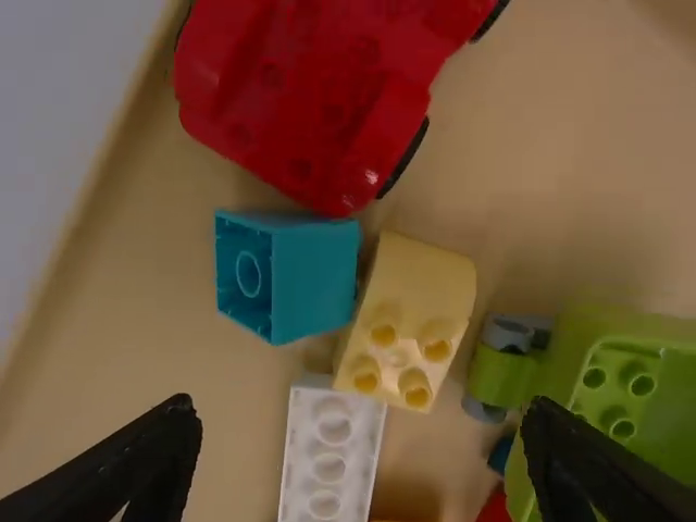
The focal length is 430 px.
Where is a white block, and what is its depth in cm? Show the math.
Location: (332, 450)
Edges: (285, 447), (377, 456)
Size in the image = sqrt((377 - 285)**2 + (456 - 447)**2) = 92 px
Real size ~ 3.3 cm
Depth = focal length * real size / size in the image = 430 * 3.3 / 92 = 15.4 cm
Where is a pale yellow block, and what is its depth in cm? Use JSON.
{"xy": [405, 320], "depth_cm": 12.6}
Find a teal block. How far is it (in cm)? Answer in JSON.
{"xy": [288, 275], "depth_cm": 11.1}
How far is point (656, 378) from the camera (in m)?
0.126
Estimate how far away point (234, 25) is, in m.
0.097
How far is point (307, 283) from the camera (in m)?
0.115
